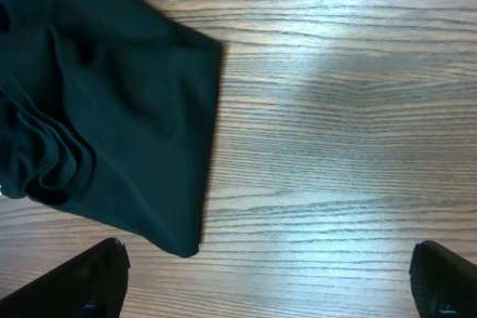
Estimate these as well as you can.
(1) Compute the depth of the black cloth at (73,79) in camera coordinates. Don't use digits.
Solution: twenty-nine centimetres
(2) Measure the sideways offset of the black cloth from the jaws. Don't use digits.
Solution: left sixteen centimetres
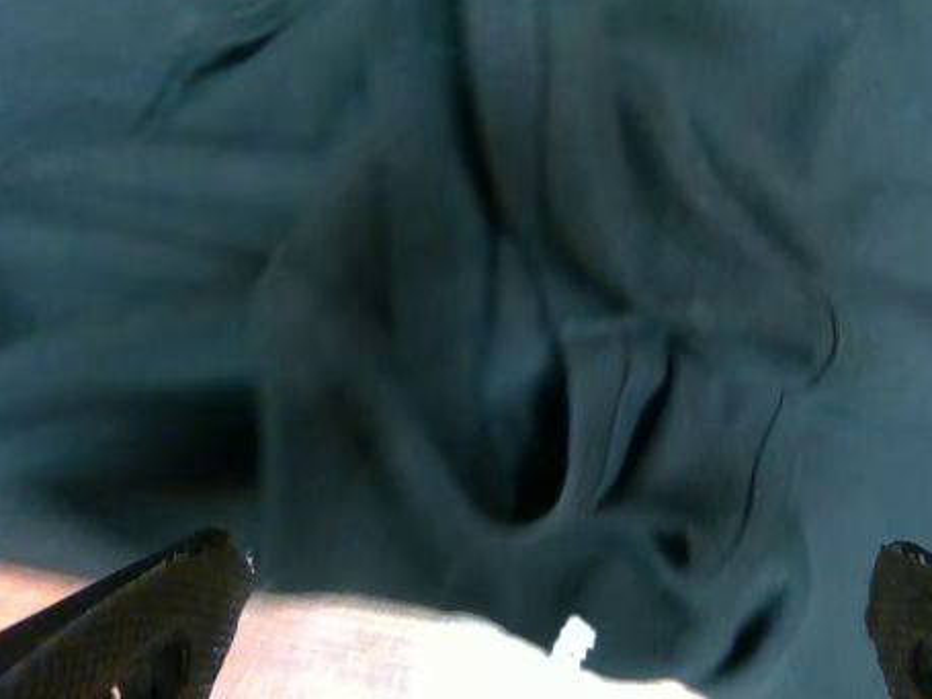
(3) Compute the depth of the black cloth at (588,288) in camera coordinates. Don't use digits.
Solution: nineteen centimetres
(4) Measure the sideways offset of the black cloth from the jaws. Don't use digits.
Solution: right one centimetre
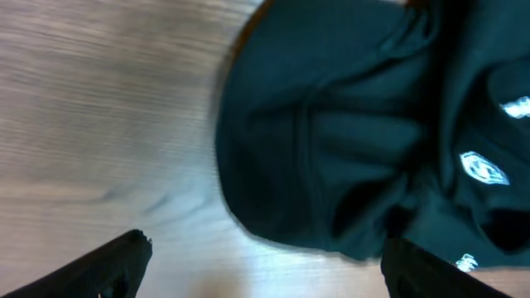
(5) Compute the depth of the black cloth at (373,82) in camera coordinates. Don't use digits.
Solution: fifteen centimetres
(6) Measure the sideways offset of the black cloth at (373,82) from the jaws. Don't use digits.
Solution: right six centimetres
